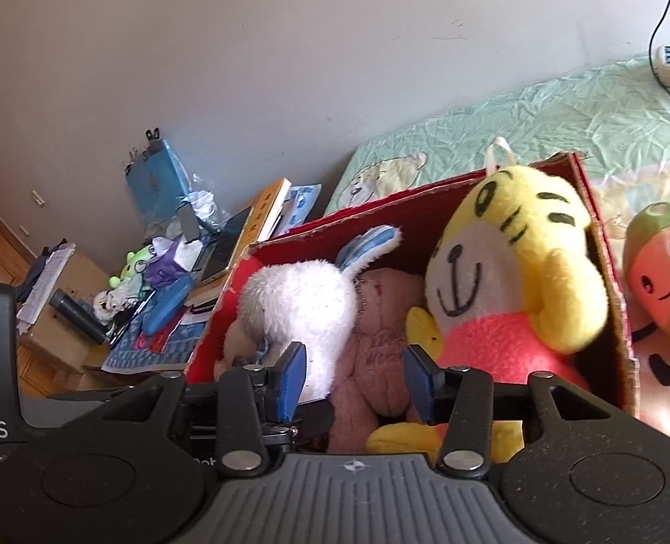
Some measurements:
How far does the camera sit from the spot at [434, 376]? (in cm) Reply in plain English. Looking through the camera, the spot at [434, 376] is about 10.1cm away.
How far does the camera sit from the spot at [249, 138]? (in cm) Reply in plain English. Looking through the camera, the spot at [249, 138] is about 78.4cm away.
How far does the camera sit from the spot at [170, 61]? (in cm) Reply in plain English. Looking through the camera, the spot at [170, 61] is about 67.1cm away.
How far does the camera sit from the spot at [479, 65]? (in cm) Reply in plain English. Looking through the camera, the spot at [479, 65] is about 52.6cm away.
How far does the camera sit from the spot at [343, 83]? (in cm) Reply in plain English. Looking through the camera, the spot at [343, 83] is about 62.9cm away.
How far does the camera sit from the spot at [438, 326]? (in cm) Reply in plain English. Looking through the camera, the spot at [438, 326] is about 20.3cm away.
